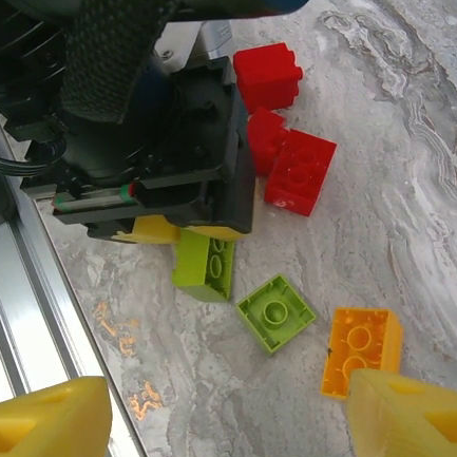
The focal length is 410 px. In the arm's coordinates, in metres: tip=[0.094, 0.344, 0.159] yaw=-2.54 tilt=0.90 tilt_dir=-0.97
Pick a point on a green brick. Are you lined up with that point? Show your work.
Green brick: at (272, 311)
Where the gripper would land if lowered straight down: (229, 418)
Offset right in the picture ≈ 0.025 m
Offset up in the picture ≈ 0.052 m
Picture right, in the arm's axes = (cos(yaw), sin(yaw)) = (cos(-2.54), sin(-2.54)) = (-0.824, -0.566)
Picture up, in the arm's axes = (-sin(yaw), cos(yaw)) = (0.566, -0.824)
Move = offset right × picture right + offset up × picture up = 0.025 × (-0.824, -0.566) + 0.052 × (0.566, -0.824) = (0.009, -0.057) m
Goal = tip + move = (0.094, 0.344) + (0.009, -0.057) = (0.103, 0.287) m
Distance to move = √(0.009² + (-0.057)²) = 0.058 m
Lined up (within 0.02 m)? 0.058 ≥ 0.02, so no
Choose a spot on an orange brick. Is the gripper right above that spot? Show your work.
Orange brick: at (366, 336)
Where the gripper would land if lowered straight down: (229, 418)
Offset right in the picture ≈ 0.072 m
Offset up in the picture ≈ 0.037 m
Picture right, in the arm's axes = (cos(yaw), sin(yaw)) = (cos(-2.54), sin(-2.54)) = (-0.824, -0.566)
Picture up, in the arm's axes = (-sin(yaw), cos(yaw)) = (0.566, -0.824)
Move = offset right × picture right + offset up × picture up = 0.072 × (-0.824, -0.566) + 0.037 × (0.566, -0.824) = (-0.038, -0.071) m
Goal = tip + move = (0.094, 0.344) + (-0.038, -0.071) = (0.056, 0.273) m
Distance to move = √((-0.038)² + (-0.071)²) = 0.081 m
Lined up (within 0.02 m)? 0.081 ≥ 0.02, so no
